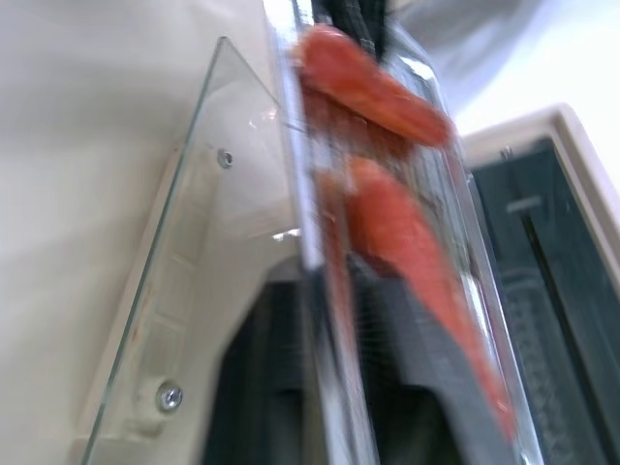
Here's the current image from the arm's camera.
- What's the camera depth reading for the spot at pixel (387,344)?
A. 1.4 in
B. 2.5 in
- B.
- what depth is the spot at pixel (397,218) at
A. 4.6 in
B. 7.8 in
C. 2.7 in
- A.
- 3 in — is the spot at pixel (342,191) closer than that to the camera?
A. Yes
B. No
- B.
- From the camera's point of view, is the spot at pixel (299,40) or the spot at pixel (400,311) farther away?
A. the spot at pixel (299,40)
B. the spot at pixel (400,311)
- A.
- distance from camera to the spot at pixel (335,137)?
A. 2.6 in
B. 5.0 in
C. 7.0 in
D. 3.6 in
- B.
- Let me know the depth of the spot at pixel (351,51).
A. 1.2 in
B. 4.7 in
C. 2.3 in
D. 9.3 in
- B.
